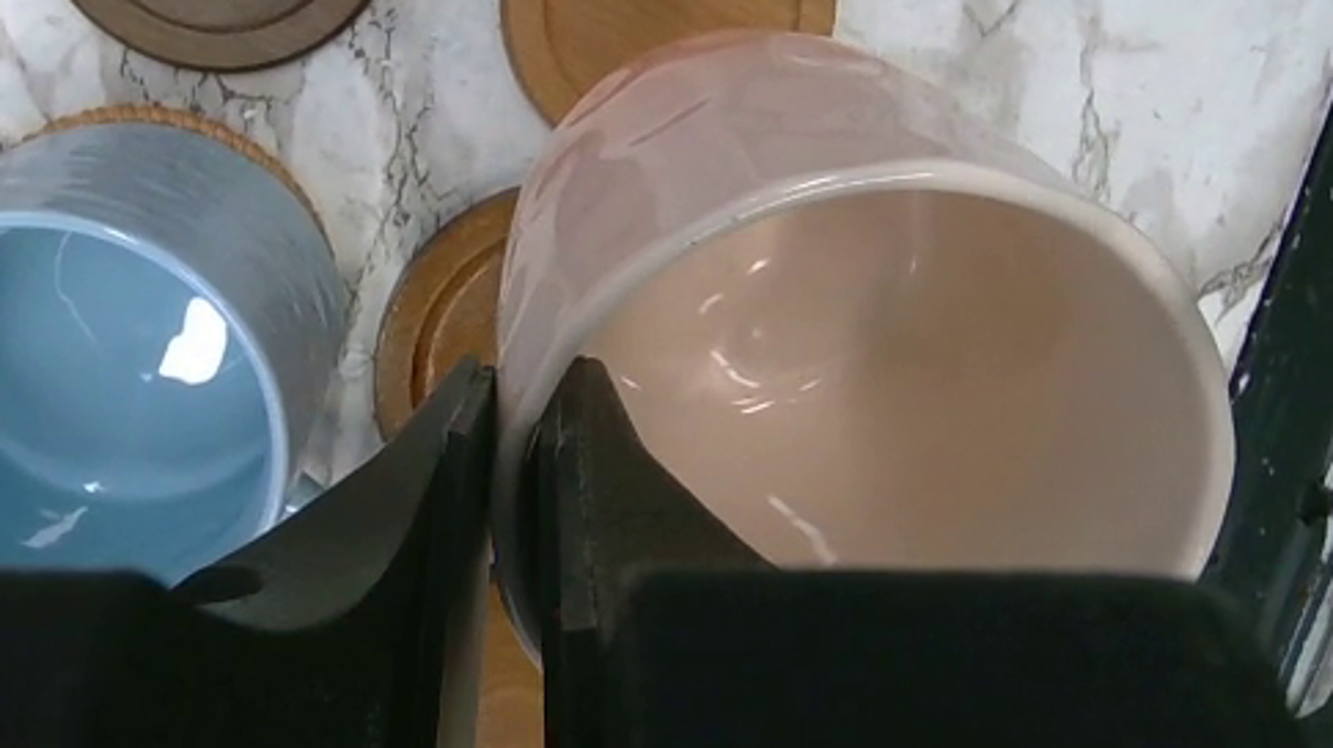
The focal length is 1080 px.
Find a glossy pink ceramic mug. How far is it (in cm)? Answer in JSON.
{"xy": [880, 336], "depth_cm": 18.4}
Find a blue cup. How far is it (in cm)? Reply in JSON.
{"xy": [75, 369], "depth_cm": 27.3}
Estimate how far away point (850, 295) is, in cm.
18.1
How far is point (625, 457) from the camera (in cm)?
10.4
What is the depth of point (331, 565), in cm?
7.8
